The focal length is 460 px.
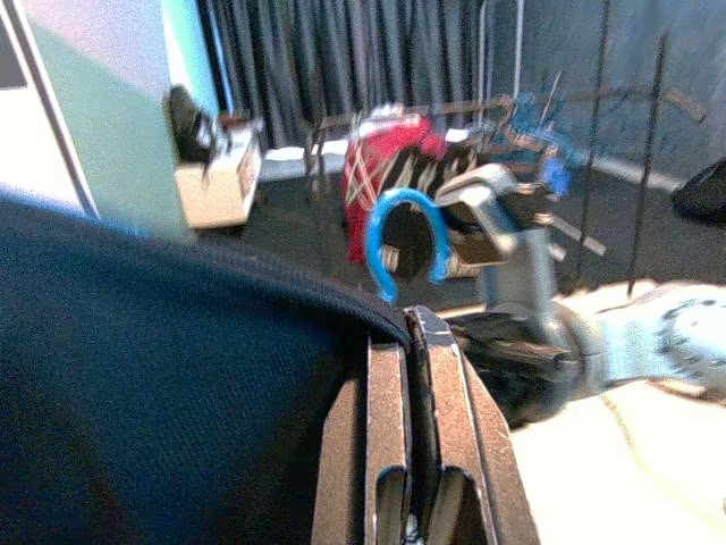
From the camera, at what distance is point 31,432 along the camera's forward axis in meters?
0.09

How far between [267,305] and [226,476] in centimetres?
3.7

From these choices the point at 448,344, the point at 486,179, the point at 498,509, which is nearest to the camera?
the point at 498,509

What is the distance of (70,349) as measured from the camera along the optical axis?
86 millimetres

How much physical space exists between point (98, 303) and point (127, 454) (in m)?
0.03

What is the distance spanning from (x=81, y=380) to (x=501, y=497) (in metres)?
0.08

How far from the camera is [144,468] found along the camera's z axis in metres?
0.09

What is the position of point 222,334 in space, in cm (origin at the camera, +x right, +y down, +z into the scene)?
(-2.8, 1.2, 8.9)

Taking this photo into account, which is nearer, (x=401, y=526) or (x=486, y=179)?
(x=401, y=526)

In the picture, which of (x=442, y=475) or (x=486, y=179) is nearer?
(x=442, y=475)

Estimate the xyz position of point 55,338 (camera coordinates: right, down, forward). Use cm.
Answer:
(-5.7, 1.2, 8.5)

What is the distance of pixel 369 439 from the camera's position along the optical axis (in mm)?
67

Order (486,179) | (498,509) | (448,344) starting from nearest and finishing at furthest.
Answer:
1. (498,509)
2. (448,344)
3. (486,179)

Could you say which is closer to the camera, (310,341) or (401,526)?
(401,526)

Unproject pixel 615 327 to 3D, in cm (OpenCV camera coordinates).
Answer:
(15.2, 3.4, 28.2)

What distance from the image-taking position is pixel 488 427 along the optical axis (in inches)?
2.74

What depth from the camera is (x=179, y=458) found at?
0.09 metres

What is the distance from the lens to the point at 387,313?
0.296 ft

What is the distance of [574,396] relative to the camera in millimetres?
270

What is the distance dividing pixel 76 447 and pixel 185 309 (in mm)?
35

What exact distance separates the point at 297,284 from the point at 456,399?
3.6 centimetres

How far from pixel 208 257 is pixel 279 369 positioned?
0.03 meters

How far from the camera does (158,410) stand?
0.298ft
